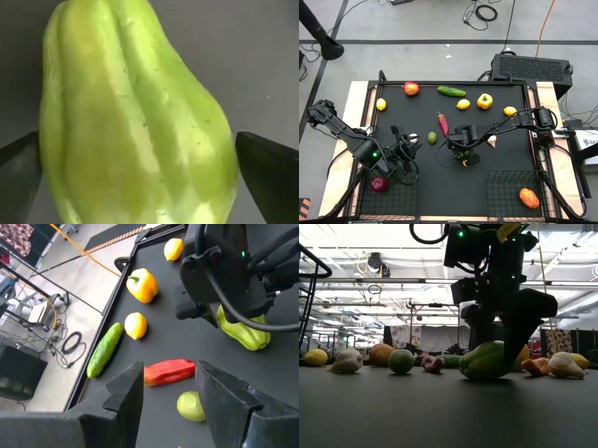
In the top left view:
gripper-frame vertical shift to the green pepper at pixel x=127, y=105: 1.0 in up.
sideways alignment to the green pepper at pixel x=127, y=105: 0.3 in to the left.
